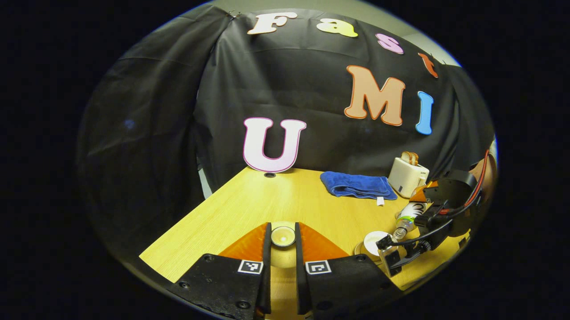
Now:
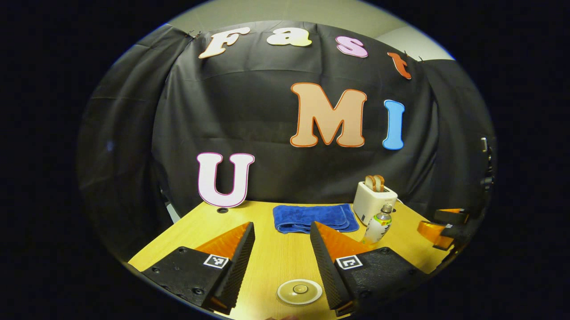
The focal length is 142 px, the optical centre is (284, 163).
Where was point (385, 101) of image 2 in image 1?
[419, 92]
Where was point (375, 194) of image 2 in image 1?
[413, 167]
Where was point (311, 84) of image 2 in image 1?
[363, 68]
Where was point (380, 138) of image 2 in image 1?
[414, 122]
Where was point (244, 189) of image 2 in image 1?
[294, 153]
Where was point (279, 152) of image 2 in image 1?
[330, 121]
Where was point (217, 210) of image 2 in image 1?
[264, 175]
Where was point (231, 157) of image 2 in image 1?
[282, 123]
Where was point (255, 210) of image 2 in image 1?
[303, 175]
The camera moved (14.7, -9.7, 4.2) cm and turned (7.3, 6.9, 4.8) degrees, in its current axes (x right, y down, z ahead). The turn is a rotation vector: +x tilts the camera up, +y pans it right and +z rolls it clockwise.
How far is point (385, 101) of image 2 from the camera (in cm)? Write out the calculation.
Same point in image 1: (419, 92)
Lens distortion: too large to triangulate
Estimated depth ~ 48.5 cm
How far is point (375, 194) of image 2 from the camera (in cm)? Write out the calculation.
Same point in image 1: (413, 167)
Lens distortion: too large to triangulate
Estimated depth ~ 41.9 cm
